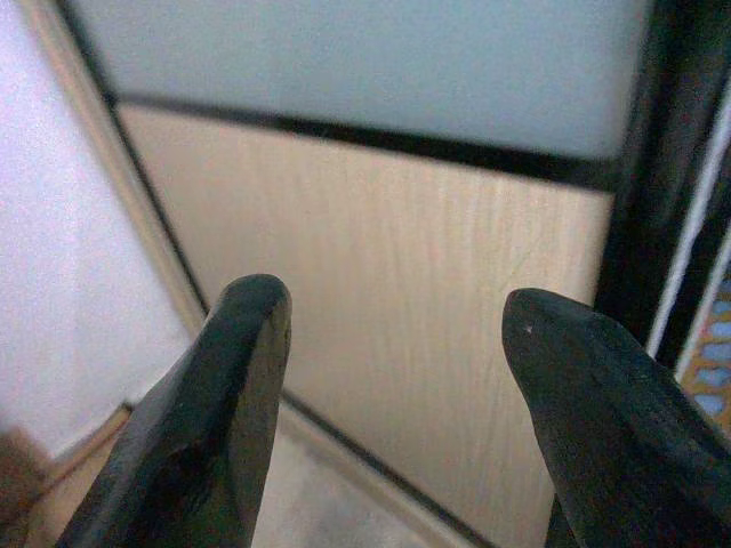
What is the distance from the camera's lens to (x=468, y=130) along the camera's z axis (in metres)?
0.32

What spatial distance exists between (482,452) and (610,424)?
511 mm

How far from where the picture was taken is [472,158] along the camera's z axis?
12.92 inches

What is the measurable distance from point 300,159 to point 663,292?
336 millimetres

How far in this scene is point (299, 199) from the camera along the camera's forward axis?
50.8 centimetres

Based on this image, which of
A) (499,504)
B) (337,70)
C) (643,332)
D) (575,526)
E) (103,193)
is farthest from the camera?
(103,193)

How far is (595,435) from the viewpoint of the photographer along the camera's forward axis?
0.225 ft

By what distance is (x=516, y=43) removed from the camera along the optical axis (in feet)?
0.88

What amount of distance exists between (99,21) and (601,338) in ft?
2.56

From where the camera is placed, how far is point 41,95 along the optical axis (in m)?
0.77

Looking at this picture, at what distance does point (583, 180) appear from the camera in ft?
0.92

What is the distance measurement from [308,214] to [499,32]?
11.36 inches

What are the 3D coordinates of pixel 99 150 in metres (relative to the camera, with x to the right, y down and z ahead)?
(-0.488, -0.226, 0.829)

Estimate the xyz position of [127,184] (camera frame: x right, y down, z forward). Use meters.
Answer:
(-0.454, -0.170, 0.860)

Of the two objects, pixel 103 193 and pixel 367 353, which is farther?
pixel 103 193

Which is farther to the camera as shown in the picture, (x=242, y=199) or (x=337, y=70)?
(x=242, y=199)

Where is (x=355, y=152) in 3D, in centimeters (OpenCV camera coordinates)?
(-1.3, -10.8, 40.7)

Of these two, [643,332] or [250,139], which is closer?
[643,332]

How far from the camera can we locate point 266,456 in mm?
82

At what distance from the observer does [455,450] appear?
0.58 metres

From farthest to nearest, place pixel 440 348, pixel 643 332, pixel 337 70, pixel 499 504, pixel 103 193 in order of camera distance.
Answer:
pixel 103 193 > pixel 499 504 > pixel 440 348 > pixel 337 70 > pixel 643 332

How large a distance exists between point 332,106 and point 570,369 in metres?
0.37

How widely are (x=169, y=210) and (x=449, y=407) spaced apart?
24.01 inches
